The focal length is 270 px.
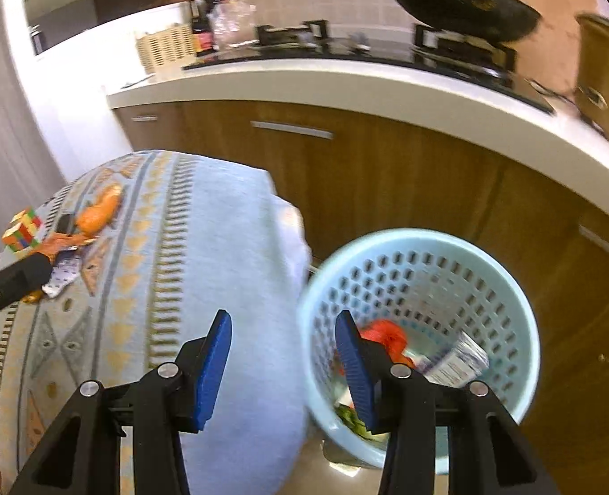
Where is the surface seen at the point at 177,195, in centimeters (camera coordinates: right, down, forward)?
(-15.5, -6.5, 30.8)

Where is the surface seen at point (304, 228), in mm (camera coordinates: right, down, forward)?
(1, -37, 549)

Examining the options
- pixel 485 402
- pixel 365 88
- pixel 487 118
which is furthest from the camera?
pixel 365 88

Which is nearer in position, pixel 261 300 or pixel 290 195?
pixel 261 300

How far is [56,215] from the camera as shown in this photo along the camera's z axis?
324mm

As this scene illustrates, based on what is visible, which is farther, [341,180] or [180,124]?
[180,124]

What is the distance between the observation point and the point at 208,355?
8.2cm

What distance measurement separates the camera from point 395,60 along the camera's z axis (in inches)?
11.89

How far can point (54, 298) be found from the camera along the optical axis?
0.22 metres

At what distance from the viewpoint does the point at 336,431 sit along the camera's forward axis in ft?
0.60

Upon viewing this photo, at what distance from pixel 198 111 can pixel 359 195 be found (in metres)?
0.35

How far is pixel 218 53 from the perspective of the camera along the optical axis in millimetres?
711

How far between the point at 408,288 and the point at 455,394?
329 mm

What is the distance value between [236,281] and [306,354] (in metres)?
0.09

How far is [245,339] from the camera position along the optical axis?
19.4 cm

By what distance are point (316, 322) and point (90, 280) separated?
25.9cm

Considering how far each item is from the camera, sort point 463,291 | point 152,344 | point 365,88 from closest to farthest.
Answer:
point 152,344 → point 365,88 → point 463,291

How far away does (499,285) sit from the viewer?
10.57 inches

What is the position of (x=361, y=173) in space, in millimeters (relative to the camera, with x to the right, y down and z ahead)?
(84, -106, 384)

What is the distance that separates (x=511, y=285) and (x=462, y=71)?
29.3 cm

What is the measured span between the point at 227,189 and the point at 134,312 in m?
0.17

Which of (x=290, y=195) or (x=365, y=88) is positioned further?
(x=290, y=195)

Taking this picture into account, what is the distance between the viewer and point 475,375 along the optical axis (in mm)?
265
